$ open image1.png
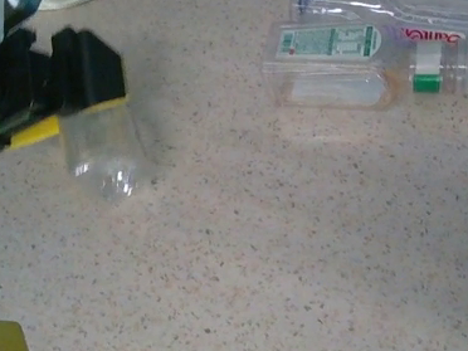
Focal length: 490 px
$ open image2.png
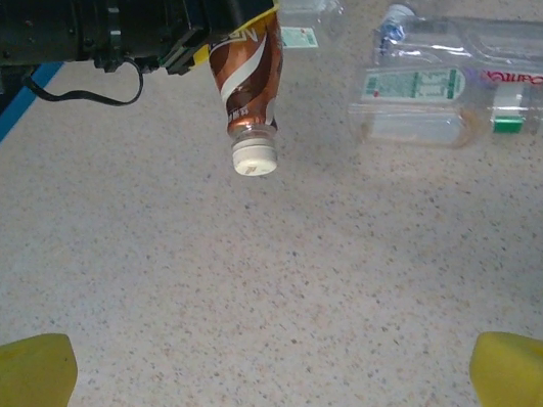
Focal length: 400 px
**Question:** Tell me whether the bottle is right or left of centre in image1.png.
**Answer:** right

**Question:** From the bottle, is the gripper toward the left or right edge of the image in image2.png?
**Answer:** left

